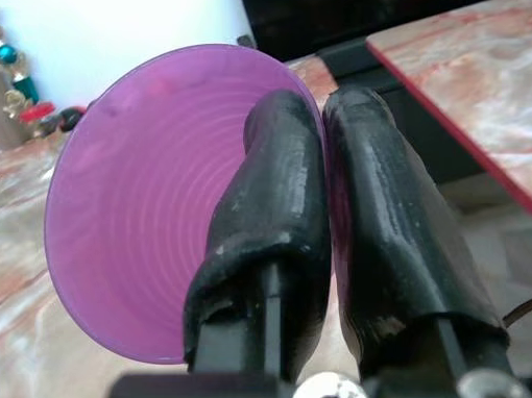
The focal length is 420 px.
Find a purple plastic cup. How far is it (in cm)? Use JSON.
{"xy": [149, 163], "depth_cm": 11.7}
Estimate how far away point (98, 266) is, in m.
0.099
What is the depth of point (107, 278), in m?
0.099
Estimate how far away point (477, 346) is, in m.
0.061
